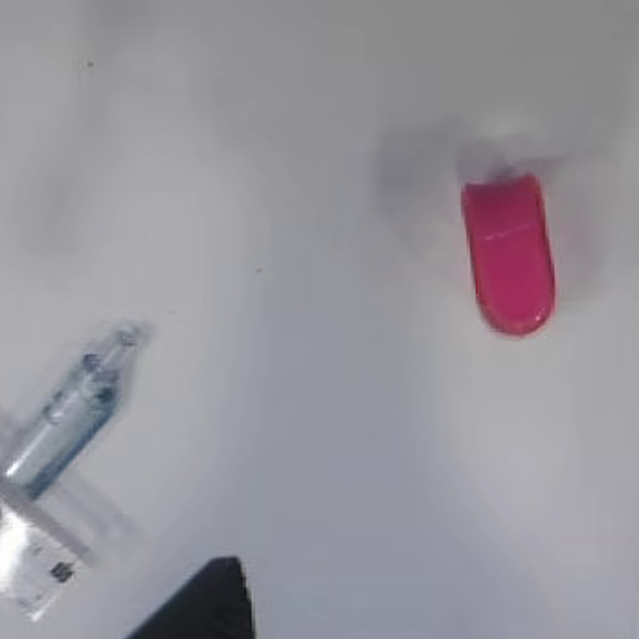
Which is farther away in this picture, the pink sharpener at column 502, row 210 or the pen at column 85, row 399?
The pen.
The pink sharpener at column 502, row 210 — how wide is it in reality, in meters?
0.018 meters.
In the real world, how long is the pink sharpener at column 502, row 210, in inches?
1.5 inches.
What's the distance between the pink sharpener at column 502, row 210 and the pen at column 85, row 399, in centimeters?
12.5 centimeters.
